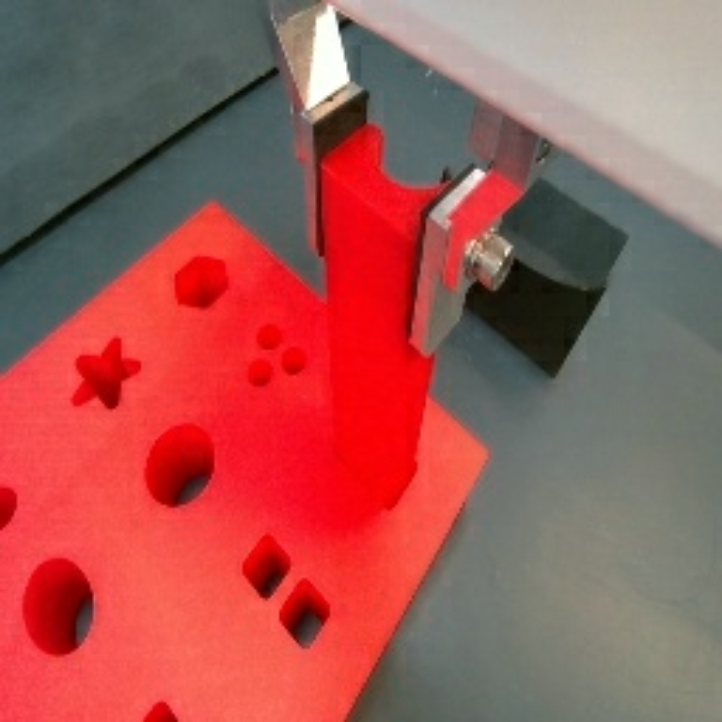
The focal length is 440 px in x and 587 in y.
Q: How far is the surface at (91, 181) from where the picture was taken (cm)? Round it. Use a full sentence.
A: The depth at the surface at (91, 181) is 37cm.
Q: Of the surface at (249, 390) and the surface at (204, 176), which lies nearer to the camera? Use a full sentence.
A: Checking the surface at (249, 390) against the surface at (204, 176), the one with less depth is the surface at (249, 390).
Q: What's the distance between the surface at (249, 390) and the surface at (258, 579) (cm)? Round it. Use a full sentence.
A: The actual distance between the surface at (249, 390) and the surface at (258, 579) is close to 7cm.
